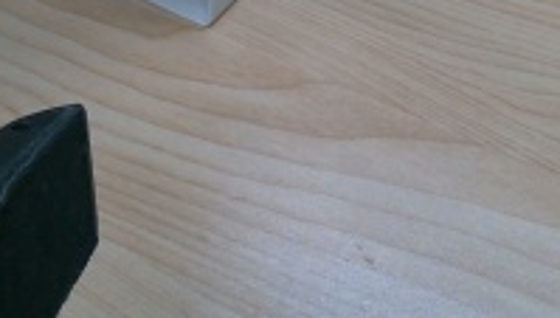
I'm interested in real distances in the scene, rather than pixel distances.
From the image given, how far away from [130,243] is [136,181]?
0.021m

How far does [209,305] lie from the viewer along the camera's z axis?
0.166 metres

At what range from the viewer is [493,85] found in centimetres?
21.1

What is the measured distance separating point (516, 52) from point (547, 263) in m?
0.084

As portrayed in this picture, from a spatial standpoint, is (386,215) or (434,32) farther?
(434,32)

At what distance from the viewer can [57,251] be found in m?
0.085

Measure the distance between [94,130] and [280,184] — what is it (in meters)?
0.064

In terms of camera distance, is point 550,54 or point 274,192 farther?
point 550,54

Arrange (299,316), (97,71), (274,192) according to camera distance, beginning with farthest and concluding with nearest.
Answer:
(97,71)
(274,192)
(299,316)

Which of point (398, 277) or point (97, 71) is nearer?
point (398, 277)

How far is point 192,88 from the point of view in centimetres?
21.0

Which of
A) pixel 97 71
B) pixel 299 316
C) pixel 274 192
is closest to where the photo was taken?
pixel 299 316

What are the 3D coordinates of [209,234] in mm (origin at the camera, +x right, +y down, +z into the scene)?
(-20, 22, 178)

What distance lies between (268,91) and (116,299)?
84mm

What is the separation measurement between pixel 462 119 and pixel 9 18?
171 mm

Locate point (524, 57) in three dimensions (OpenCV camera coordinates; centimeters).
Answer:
(8.9, -3.7, 22.0)

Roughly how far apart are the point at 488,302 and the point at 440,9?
0.118 meters

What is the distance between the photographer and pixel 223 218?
181 mm

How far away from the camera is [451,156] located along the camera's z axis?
0.194 meters

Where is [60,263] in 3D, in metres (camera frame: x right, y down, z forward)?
(-0.030, 0.014, 0.086)

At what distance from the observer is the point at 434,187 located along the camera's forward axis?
18.7 centimetres

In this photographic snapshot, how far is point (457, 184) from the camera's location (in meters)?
0.188

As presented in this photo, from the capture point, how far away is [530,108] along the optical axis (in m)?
0.206
